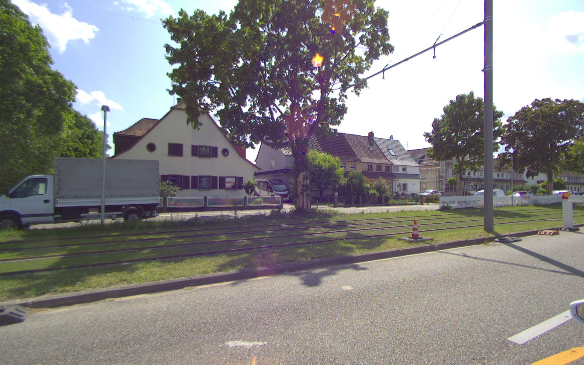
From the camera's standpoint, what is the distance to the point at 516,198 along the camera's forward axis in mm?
30203

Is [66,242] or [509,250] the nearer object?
[509,250]

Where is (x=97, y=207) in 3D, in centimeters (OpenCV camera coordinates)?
(-833, 93, 1266)

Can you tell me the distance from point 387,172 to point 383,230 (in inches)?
1474

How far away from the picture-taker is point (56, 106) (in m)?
12.2

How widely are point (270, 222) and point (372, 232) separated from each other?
15.5 ft

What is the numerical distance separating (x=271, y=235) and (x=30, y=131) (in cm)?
1633

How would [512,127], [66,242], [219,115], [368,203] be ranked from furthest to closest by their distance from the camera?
1. [512,127]
2. [368,203]
3. [219,115]
4. [66,242]

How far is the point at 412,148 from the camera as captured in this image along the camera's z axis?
202 feet

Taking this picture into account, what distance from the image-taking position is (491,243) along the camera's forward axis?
28.7 ft

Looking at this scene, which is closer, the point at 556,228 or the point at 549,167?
the point at 556,228

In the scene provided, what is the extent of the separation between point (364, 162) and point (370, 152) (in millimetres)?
3424

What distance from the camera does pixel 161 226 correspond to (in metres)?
11.7

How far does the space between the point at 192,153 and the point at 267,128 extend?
13974 mm

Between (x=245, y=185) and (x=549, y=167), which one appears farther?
(x=549, y=167)

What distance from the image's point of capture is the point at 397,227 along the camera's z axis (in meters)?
11.9

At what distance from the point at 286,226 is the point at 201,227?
10.8 ft

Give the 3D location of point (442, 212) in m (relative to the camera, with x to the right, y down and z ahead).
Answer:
(9.55, 1.72, 19.26)

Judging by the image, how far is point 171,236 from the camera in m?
9.64

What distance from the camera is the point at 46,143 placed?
1827cm

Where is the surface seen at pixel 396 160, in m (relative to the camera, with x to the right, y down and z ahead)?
(16.46, -3.84, 48.43)

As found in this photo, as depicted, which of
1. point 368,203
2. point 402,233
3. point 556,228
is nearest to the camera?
point 402,233

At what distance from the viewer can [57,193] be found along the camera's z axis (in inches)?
461
